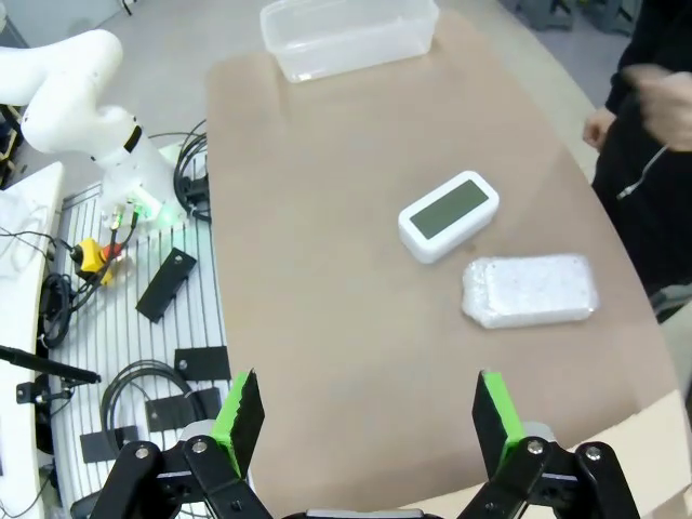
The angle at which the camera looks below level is 64°.
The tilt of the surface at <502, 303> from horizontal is 1°.
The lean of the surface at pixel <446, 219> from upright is 89°.
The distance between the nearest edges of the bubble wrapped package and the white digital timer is 3 centimeters.
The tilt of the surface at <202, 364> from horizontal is 6°.
